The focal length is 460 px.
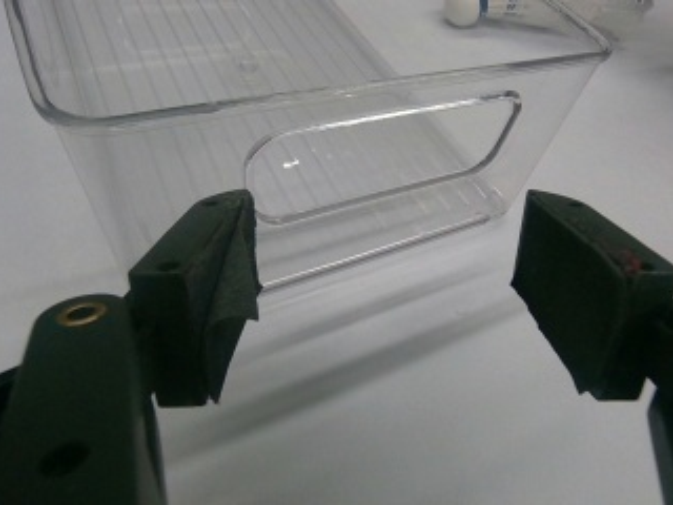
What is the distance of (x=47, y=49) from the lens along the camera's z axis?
0.720ft

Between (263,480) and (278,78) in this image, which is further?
(278,78)

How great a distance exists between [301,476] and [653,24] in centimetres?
44.2

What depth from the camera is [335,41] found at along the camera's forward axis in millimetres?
261

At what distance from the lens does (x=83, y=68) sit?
0.213 meters

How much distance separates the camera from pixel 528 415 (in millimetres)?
141

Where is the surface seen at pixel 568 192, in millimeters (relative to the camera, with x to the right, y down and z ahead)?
(111, -29, 211)

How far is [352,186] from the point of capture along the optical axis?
19.1cm

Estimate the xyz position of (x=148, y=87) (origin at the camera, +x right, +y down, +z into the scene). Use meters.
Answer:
(-0.085, -0.075, 0.211)

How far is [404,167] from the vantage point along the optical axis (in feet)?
0.665

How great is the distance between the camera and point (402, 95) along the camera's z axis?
0.111 meters

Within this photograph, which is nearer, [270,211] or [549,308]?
[549,308]

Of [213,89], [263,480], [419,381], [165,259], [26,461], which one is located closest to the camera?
[26,461]

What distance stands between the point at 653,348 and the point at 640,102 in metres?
0.271

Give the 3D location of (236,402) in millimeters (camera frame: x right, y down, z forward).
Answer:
(-28, 43, 132)

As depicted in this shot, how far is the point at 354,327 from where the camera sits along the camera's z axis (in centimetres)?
15.2

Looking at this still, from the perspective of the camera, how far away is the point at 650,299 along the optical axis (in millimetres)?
71

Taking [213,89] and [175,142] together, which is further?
[213,89]

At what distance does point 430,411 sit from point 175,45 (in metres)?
0.212

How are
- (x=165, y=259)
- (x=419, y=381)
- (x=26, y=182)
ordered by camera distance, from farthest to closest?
(x=26, y=182) > (x=419, y=381) > (x=165, y=259)

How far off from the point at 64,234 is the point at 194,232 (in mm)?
98

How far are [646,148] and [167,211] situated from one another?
0.848 ft

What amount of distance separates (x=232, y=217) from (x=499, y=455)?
0.104m
